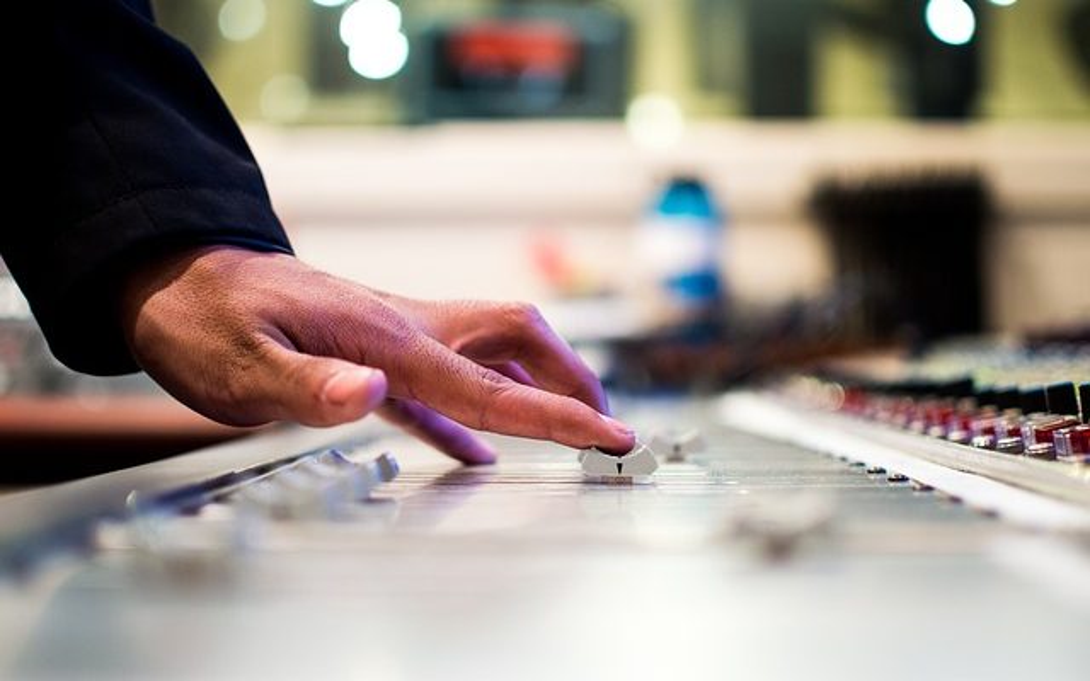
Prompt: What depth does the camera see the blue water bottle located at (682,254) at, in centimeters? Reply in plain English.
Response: The image puts the blue water bottle located at (682,254) at a depth of 260 cm.

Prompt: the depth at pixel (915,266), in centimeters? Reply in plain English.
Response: As far as I can tell, pixel (915,266) is 278 cm from the camera.

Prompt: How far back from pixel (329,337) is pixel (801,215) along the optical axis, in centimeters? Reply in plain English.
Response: The range offset of pixel (801,215) beyond pixel (329,337) is 183 cm.

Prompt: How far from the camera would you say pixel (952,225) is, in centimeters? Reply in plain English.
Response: The distance between the lens and pixel (952,225) is 276 cm.

